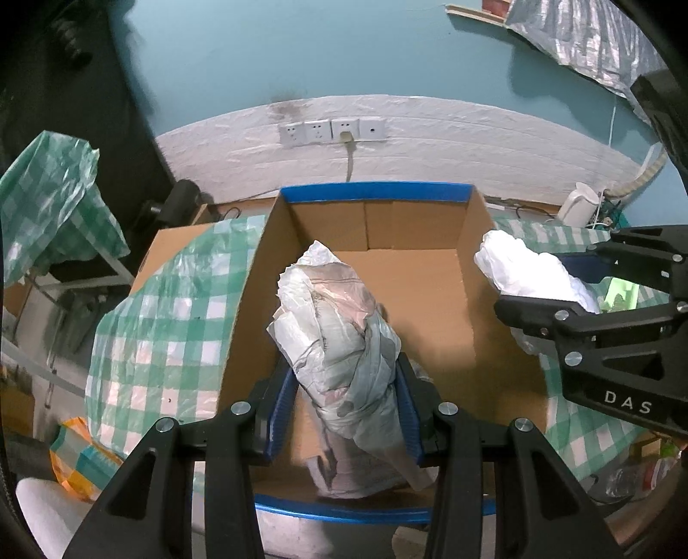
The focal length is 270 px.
How far apart are pixel (522,132) and pixel (544,310) in real space, point to point, in inches? Just the number.

36.2

How far into the scene is pixel (442,191), counting from the camera, in inches? Just the number.

10.4

Which has the larger distance to the camera, pixel (427,105) or pixel (187,459)?

pixel (427,105)

Please report the distance between the lens and pixel (212,203). I need it in inches. Just the number.

38.5

When you look at this photo, can you tell me which of the two, pixel (468,355) or pixel (522,132), is positioned farther away from the camera that took it?

pixel (522,132)

How far is pixel (442,191) from pixel (427,105), in inches? Just the number.

23.3

Find the distance between pixel (544,310) and the camera. I need it in inches. Just the number.

3.8

Estimate how far pixel (468,355) lies from pixel (212,203) in the physical scene. I need it in inches. Just the number.

42.7

